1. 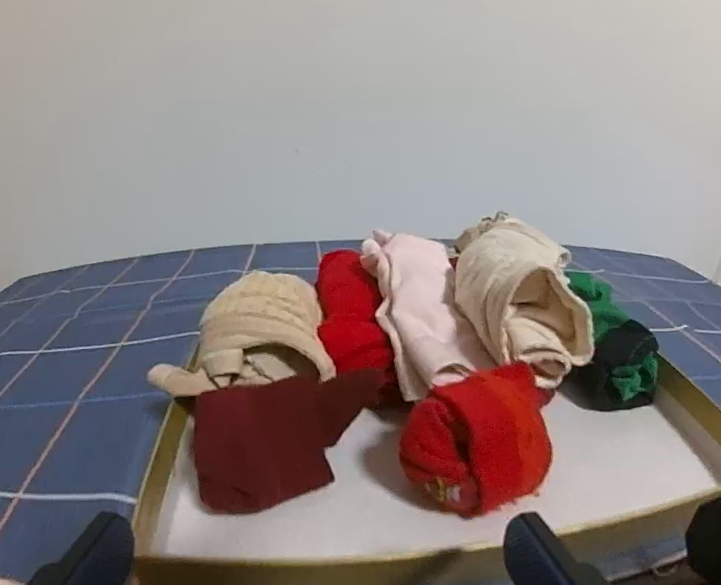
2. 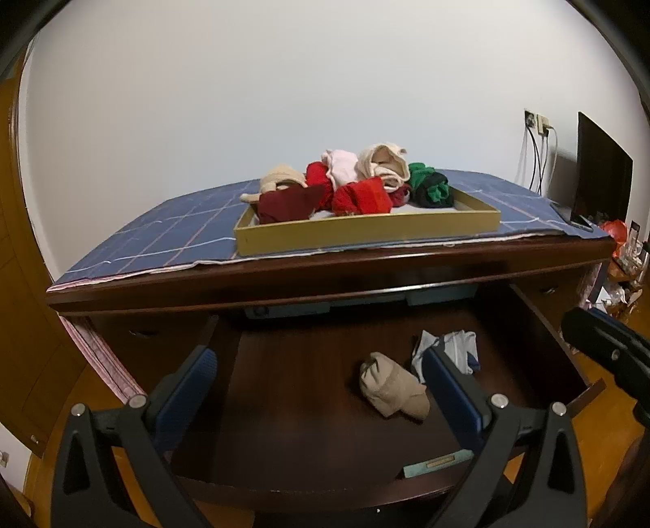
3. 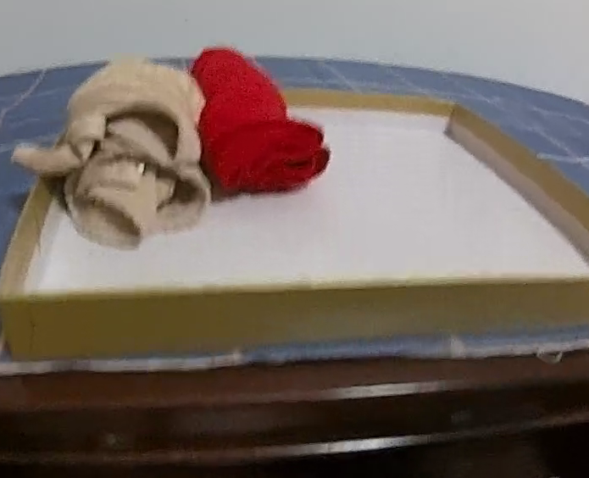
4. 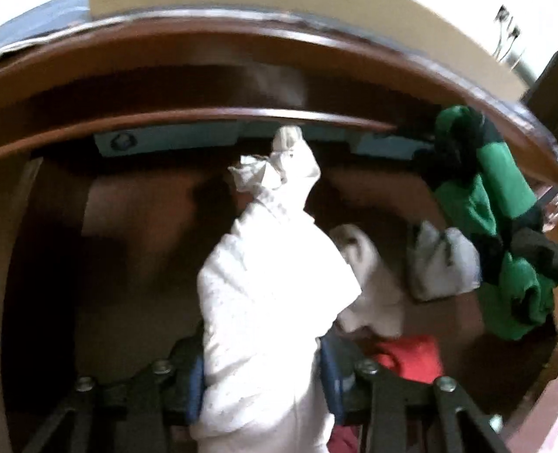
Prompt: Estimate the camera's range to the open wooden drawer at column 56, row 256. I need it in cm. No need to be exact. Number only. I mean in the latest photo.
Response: 12

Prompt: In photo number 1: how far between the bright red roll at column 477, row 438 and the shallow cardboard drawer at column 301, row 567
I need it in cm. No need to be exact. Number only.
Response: 8

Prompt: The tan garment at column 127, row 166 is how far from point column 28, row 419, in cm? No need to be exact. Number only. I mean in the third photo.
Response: 13

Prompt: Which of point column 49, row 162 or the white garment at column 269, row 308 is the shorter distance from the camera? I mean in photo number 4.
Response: white garment at column 269, row 308

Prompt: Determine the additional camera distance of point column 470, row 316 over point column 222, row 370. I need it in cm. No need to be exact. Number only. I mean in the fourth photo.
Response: 14

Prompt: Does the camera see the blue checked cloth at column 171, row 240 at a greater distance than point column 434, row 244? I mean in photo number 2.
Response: yes

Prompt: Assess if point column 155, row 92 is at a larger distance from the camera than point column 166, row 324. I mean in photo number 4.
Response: no

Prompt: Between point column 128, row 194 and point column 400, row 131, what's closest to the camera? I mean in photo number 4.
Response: point column 400, row 131

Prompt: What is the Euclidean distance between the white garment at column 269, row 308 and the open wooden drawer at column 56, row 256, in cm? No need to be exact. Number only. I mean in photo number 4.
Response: 14

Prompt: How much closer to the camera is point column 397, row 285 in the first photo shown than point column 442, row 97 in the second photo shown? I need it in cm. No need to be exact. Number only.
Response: 32

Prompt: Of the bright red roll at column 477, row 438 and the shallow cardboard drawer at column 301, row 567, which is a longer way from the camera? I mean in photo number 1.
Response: bright red roll

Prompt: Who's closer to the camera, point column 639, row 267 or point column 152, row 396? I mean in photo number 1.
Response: point column 152, row 396

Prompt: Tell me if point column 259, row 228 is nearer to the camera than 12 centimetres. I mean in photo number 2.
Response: no

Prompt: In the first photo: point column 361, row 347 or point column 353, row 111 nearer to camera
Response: point column 361, row 347

